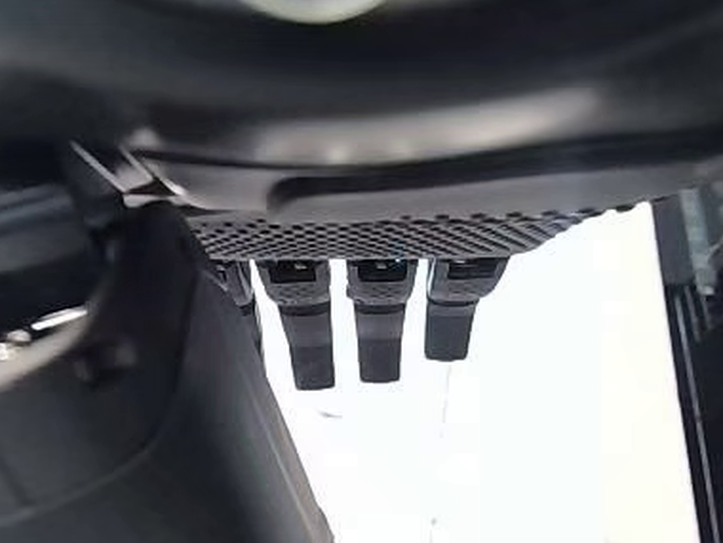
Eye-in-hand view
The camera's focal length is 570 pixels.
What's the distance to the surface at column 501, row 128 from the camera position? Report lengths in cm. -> About 5.6 centimeters.
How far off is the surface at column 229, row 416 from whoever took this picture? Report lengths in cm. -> About 6.2 centimeters.
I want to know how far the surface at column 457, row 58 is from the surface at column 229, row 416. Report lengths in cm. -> About 4.2 centimeters.
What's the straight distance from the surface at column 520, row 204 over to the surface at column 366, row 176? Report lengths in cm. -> About 2.0 centimeters.
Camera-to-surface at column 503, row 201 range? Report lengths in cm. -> About 6.9 centimeters.
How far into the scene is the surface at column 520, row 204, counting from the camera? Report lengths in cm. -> About 7.0 centimeters.
